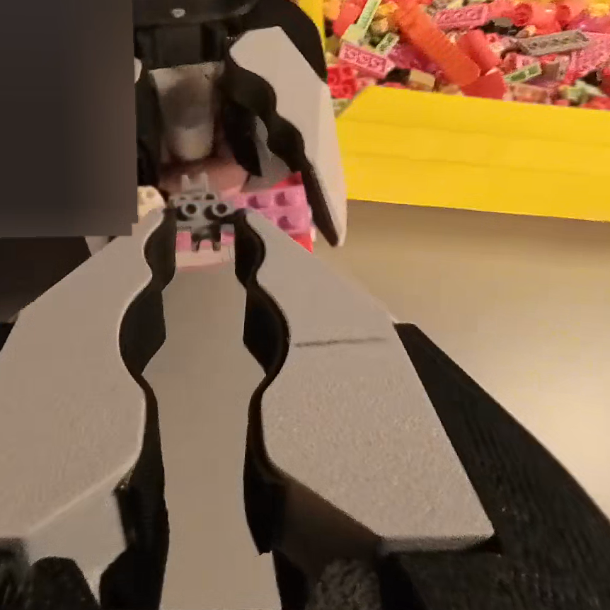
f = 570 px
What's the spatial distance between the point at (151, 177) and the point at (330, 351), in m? 0.160
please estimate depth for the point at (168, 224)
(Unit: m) 0.124
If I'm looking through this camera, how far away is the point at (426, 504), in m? 0.073
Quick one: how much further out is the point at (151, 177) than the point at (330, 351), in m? 0.132
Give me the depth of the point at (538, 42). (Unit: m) 0.400
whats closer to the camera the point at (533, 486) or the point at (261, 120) point at (533, 486)
